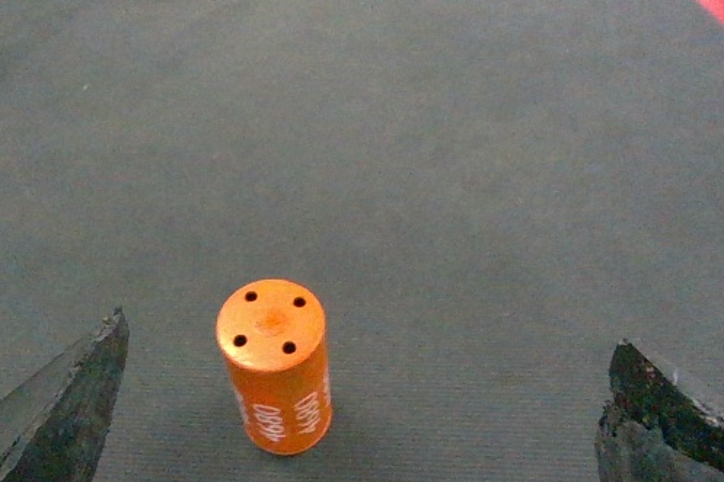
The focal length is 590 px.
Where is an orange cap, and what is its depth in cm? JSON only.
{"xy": [271, 322], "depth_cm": 23.9}
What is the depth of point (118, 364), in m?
0.100
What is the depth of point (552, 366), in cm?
30.3
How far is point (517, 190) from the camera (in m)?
0.406
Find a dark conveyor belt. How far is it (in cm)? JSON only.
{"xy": [401, 86], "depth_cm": 52.1}
